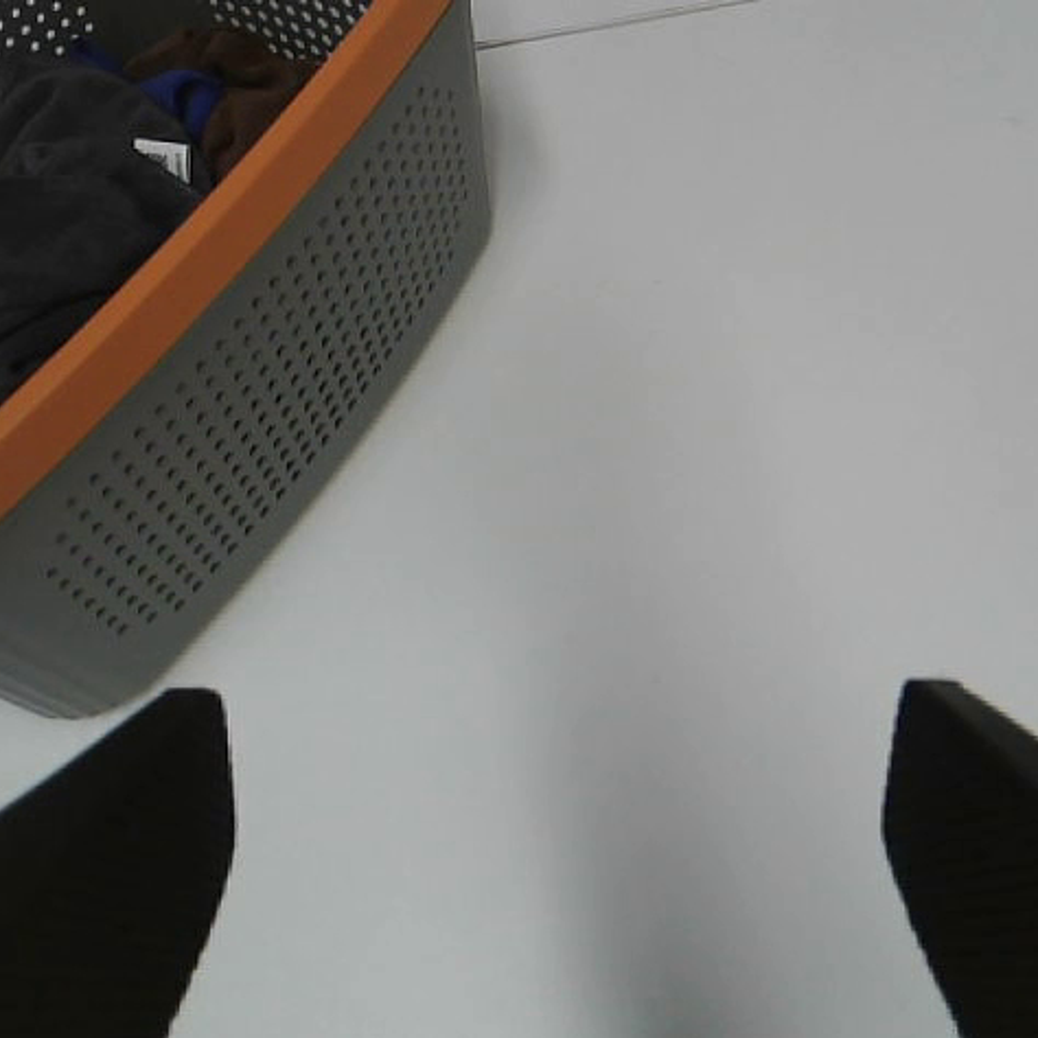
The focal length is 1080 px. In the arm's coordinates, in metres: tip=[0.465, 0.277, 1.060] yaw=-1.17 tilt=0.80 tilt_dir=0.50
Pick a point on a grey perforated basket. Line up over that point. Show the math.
Grey perforated basket: pixel (279, 373)
Spot straight below the gripper: (611, 914)
Error right in the image ≈ -0.125 m
Error up in the image ≈ 0.189 m
Image right, in the arm's axes = (cos(yaw), sin(yaw)) = (cos(-1.17), sin(-1.17)) = (0.390, -0.921)
Image up, in the arm's axes = (-sin(yaw), cos(yaw)) = (0.921, 0.390)
Move = error right * image right + error up * image up = -0.125 * (0.390, -0.921) + 0.189 * (0.921, 0.390) = (0.125, 0.189) m
New position = tip + move = (0.465, 0.277) + (0.125, 0.189) = (0.590, 0.466) m
Distance to move = sqrt(0.125^2 + 0.189^2) = 0.227 m
Lined up to begin with (within 0.02 m)? 0.227 >= 0.02, so no
